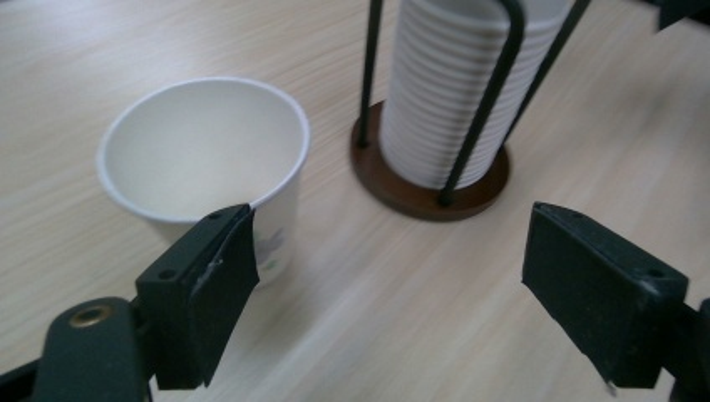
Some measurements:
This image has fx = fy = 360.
Relative to the camera, the surface at x=302, y=92 is deeper than the surface at x=432, y=223 by 6.1 cm.
Relative to the camera, the surface at x=401, y=183 is deeper than the surface at x=473, y=104 by 5.1 cm.
Relative to the camera, the single paper cup seen at x=205, y=158 is deeper than the surface at x=637, y=277 by 11.1 cm.
Relative to the camera, the surface at x=596, y=195 is deeper than the surface at x=427, y=37 by 9.0 cm.
In the real scene, the single paper cup seen at x=205, y=158 and the surface at x=401, y=183 are separated by 11.0 cm, point to point.
The distance from the surface at x=427, y=37 to the surface at x=302, y=92 is 14.5 cm.
